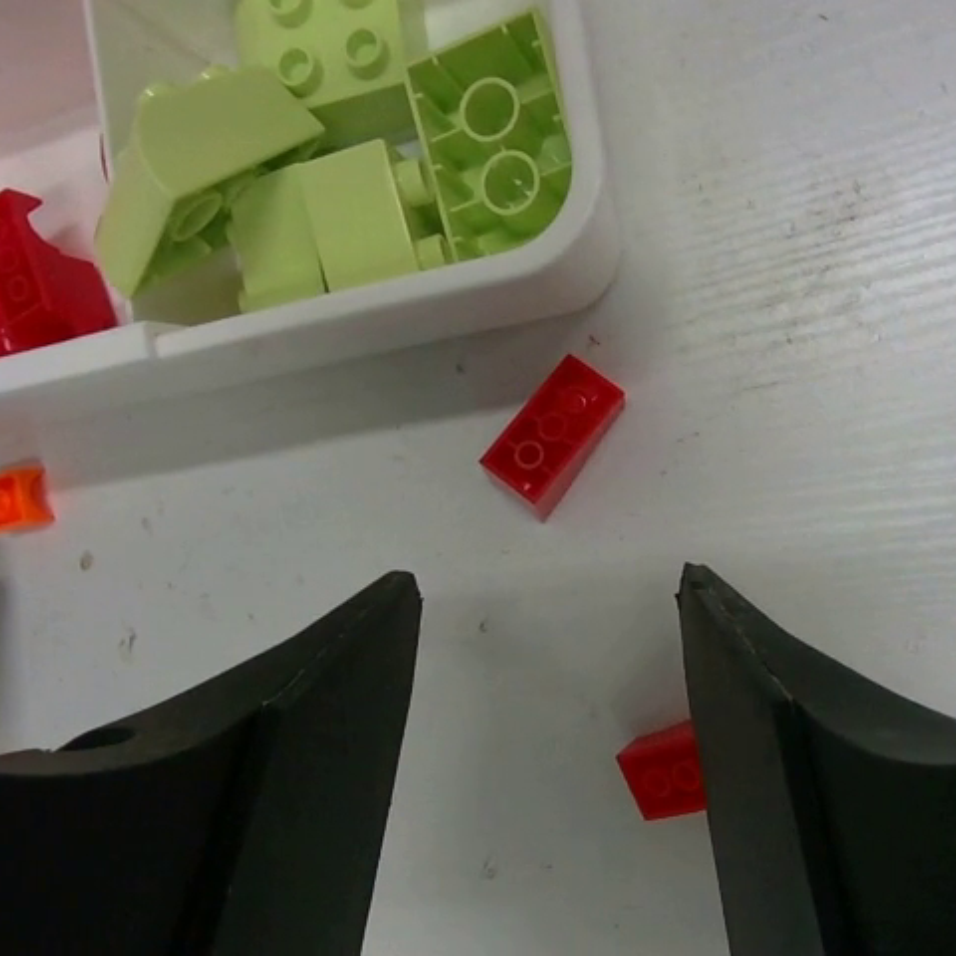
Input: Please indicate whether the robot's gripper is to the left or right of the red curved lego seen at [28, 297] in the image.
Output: right
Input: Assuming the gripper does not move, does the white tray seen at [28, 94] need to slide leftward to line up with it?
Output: no
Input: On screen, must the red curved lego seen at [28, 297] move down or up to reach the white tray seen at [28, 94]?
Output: up
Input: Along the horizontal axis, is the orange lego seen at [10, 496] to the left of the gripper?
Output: yes
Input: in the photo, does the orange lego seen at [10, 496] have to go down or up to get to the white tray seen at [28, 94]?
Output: up
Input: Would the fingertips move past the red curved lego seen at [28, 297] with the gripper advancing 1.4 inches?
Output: no
